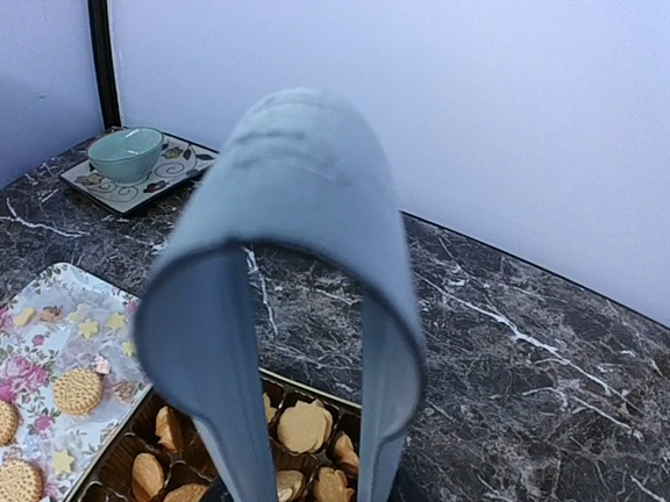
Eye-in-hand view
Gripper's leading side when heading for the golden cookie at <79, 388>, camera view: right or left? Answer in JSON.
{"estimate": "left"}
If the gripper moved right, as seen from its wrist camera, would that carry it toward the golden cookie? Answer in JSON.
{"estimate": "no"}
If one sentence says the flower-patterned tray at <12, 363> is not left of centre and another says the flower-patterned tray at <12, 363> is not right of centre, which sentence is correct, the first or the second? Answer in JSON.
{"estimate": "the second"}
